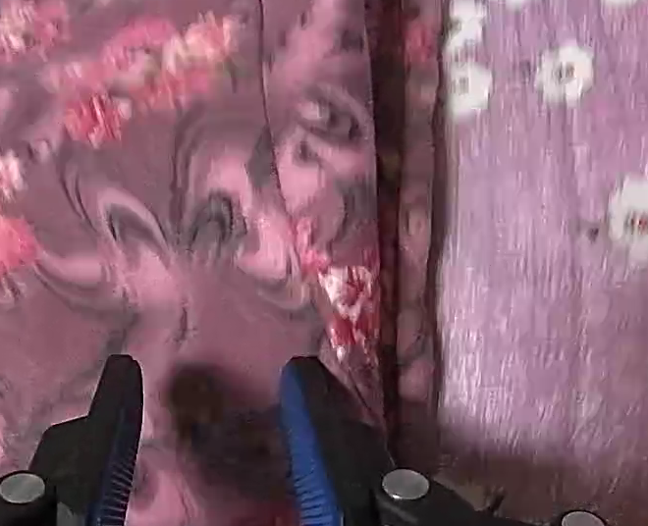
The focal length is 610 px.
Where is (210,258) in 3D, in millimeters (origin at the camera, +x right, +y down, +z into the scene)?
(-26, -1, 140)

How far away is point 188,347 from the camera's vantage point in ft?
0.432

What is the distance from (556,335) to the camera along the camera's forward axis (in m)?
0.127

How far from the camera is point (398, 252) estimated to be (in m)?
0.146

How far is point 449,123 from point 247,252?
0.219 feet

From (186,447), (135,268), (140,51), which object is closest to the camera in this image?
(186,447)

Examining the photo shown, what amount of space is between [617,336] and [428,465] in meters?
0.049

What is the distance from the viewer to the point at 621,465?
0.363 ft

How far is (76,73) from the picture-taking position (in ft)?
0.594

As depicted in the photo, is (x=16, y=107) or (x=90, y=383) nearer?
(x=90, y=383)

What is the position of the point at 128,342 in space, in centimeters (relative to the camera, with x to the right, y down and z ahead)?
(-4.6, 1.9, 13.7)

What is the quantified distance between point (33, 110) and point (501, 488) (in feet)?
0.580

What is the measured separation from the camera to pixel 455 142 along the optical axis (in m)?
0.157

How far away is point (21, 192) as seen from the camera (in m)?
0.165

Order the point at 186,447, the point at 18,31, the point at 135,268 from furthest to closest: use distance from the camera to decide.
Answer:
1. the point at 18,31
2. the point at 135,268
3. the point at 186,447

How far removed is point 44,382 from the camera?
0.456 feet

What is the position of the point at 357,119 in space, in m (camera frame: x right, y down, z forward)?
(0.009, -0.034, 0.144)

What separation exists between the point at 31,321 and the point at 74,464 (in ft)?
0.263

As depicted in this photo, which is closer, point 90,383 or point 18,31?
point 90,383

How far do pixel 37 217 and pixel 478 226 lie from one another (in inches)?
4.76

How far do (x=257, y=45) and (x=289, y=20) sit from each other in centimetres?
1.2

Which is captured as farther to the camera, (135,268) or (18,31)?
(18,31)

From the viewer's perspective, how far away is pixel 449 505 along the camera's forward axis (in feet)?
0.260
